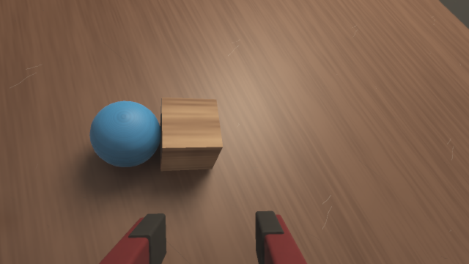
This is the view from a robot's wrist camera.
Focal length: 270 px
closest to claw, the block @ (189, 133) or the spot at (11, 29): The block @ (189, 133)
closest to claw, the spot at (352, 182) or the ball @ (124, 133): The ball @ (124, 133)
the spot at (196, 92) target offset from the fingertips: 17 mm to the left, 79 mm up, 83 mm forward
